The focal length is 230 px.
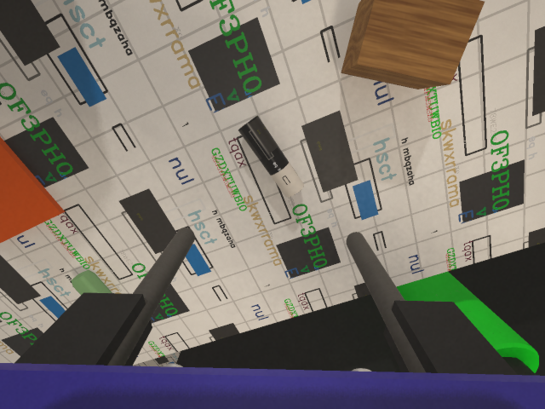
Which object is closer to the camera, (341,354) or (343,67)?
(343,67)

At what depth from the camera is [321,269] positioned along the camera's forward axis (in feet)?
0.758

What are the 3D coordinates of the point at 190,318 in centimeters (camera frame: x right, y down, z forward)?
(-9.1, 12.6, 25.4)

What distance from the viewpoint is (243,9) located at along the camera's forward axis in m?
0.152

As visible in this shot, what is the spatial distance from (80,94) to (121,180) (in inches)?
2.66

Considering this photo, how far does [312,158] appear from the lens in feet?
0.621

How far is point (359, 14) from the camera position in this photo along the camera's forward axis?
145 millimetres

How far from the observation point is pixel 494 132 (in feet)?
0.600

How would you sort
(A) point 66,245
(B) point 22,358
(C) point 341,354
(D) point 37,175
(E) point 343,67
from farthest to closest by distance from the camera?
(C) point 341,354 > (A) point 66,245 > (D) point 37,175 > (E) point 343,67 > (B) point 22,358

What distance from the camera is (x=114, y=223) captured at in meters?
0.210

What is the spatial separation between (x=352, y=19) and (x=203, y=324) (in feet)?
1.013

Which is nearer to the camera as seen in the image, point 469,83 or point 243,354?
point 469,83

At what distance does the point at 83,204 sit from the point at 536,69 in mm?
374

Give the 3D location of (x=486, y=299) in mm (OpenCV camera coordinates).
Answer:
(483, 214, 516)

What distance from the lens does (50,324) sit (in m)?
0.255

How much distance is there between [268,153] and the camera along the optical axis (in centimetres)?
16.9

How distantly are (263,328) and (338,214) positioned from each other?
0.595m

